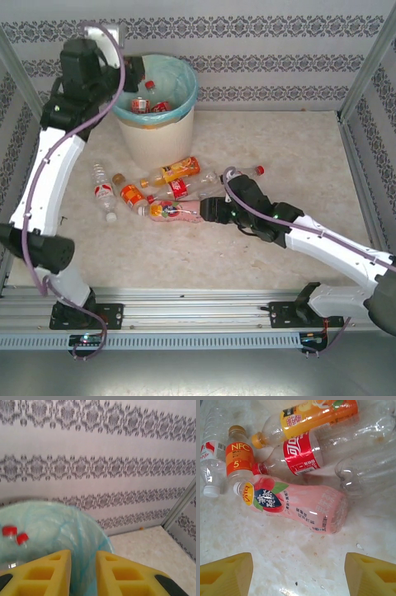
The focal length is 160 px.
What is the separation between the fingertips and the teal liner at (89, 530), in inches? approximately 10.3 inches
